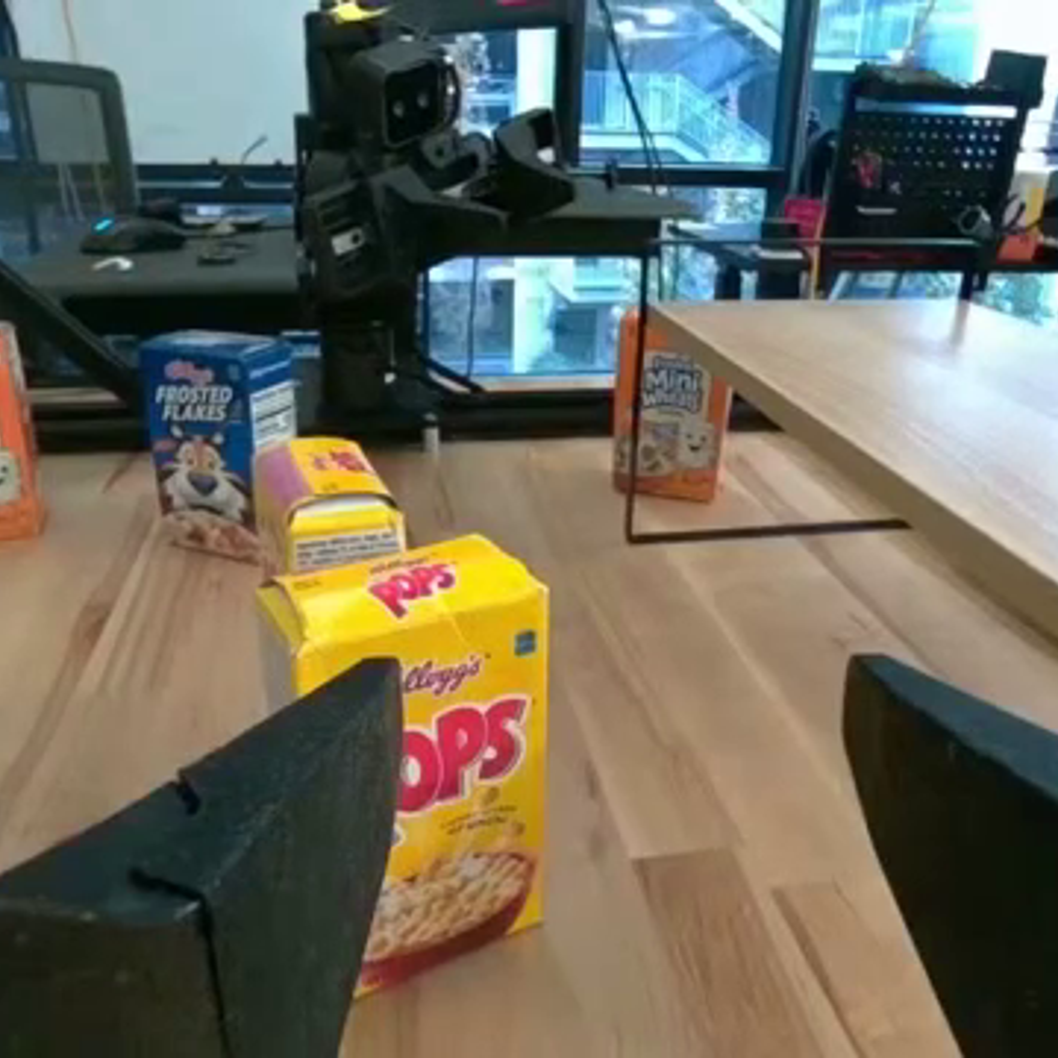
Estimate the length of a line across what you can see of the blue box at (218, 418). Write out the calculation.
Actual span ≈ 12.9 cm
Edge pixels: (218, 333), (218, 553)
Apparent span = 553 - 333 = 220 px
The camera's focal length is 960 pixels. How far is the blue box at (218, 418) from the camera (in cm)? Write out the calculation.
Distance = focal length * actual span / apparent span = 960 * 12.9 / 220 = 56.3 cm
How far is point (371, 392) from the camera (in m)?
0.734
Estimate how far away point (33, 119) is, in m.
1.502
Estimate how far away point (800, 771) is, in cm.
39.0
